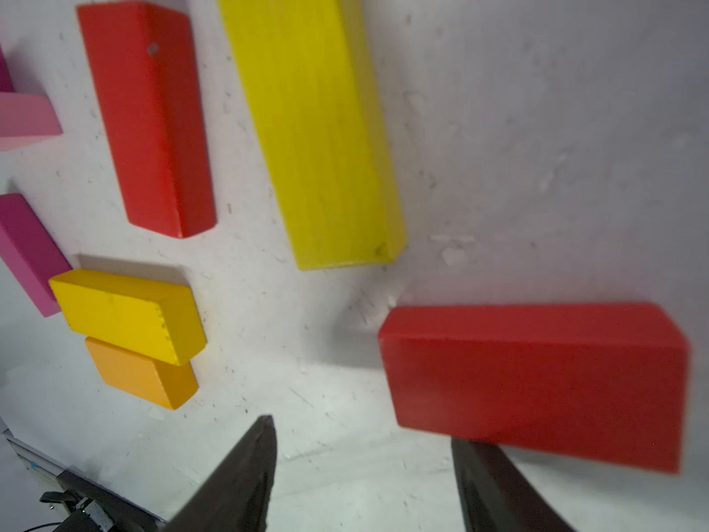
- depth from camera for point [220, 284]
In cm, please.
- 12 cm
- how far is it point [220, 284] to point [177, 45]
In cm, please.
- 8 cm
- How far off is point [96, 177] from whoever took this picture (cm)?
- 13 cm
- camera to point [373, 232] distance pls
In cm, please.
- 7 cm
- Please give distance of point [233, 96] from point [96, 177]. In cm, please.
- 9 cm
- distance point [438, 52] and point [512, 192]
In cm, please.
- 3 cm
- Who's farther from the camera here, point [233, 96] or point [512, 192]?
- Point [233, 96]
